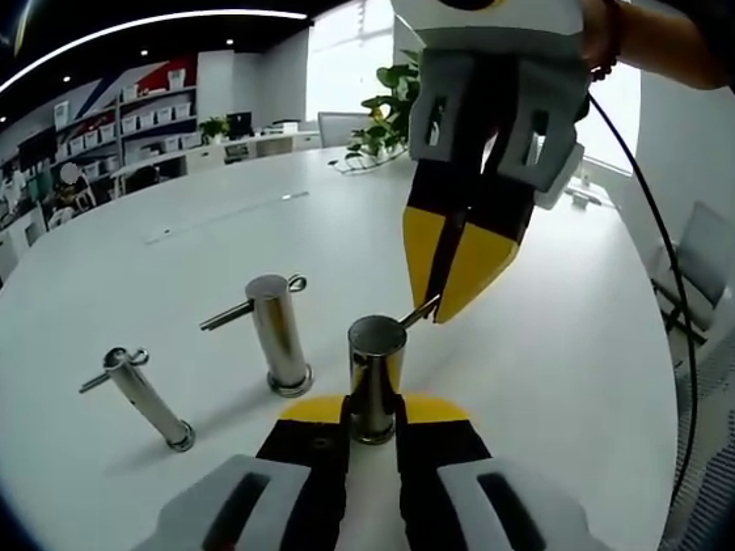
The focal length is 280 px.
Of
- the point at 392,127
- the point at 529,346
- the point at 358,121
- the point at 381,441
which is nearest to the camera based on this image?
the point at 381,441

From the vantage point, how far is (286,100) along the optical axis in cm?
405.9

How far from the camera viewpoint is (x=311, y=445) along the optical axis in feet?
0.232

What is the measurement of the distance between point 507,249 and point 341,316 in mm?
131

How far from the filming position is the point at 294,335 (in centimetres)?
12.2

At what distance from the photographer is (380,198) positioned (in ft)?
1.468

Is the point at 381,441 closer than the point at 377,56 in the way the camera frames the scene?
Yes

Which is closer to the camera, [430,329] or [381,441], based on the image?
[381,441]

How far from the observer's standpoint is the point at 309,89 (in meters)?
3.589

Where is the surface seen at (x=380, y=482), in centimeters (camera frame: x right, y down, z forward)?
(0.6, 9.1, 9.7)

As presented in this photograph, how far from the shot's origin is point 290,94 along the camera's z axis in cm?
392.7

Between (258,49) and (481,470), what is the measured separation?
632.4cm

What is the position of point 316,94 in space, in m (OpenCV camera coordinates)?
(-0.775, -2.744, 3.523)

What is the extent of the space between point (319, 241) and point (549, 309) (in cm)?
24.3

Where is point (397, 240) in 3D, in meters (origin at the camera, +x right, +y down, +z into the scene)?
(0.034, -0.040, 0.309)

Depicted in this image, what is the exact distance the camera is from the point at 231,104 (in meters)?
4.071

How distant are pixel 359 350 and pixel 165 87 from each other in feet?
18.652

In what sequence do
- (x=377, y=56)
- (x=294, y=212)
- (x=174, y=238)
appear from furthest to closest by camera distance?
(x=377, y=56) → (x=294, y=212) → (x=174, y=238)

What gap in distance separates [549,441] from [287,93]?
5279mm

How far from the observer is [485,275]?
99mm

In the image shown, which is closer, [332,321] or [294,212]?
[332,321]

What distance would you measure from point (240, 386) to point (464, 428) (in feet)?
0.398

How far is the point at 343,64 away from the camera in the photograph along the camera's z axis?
116.38 inches
